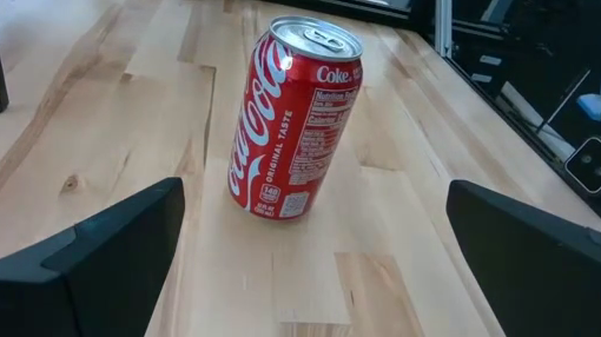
**Question:** distance from camera to the red Coca-Cola can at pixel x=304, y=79 in inches? Round it. Don't use digits.
**Answer:** eight inches

**Question:** With a tolerance of 1 inch, is the gripper pointed at the red Coca-Cola can? Return a boolean.
**Answer:** true

